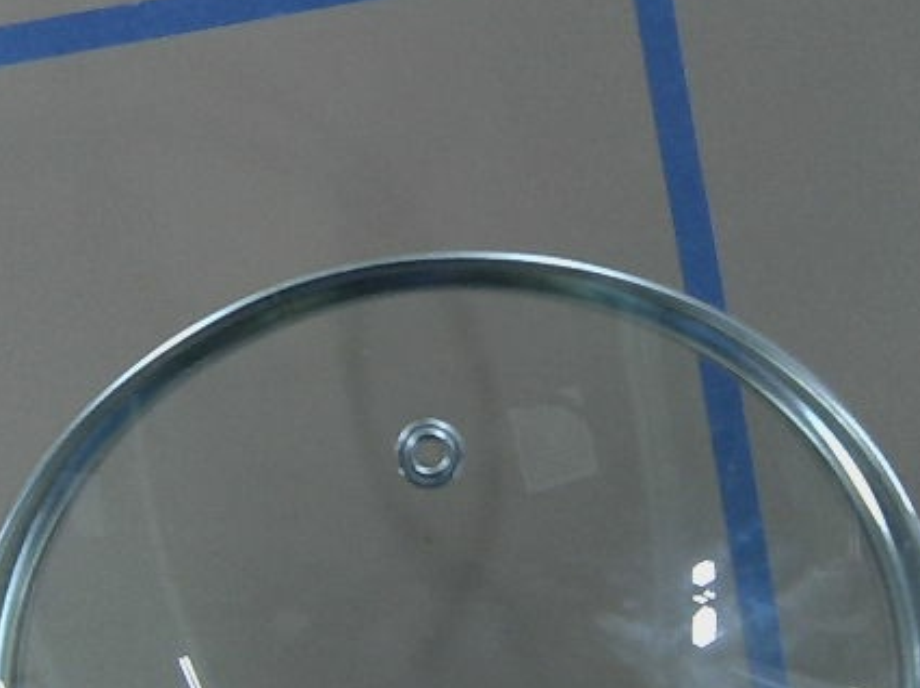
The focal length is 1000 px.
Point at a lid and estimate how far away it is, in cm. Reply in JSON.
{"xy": [371, 583], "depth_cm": 24.7}
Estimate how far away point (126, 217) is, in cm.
26.3
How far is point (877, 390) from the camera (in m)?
0.271
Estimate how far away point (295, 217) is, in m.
0.264
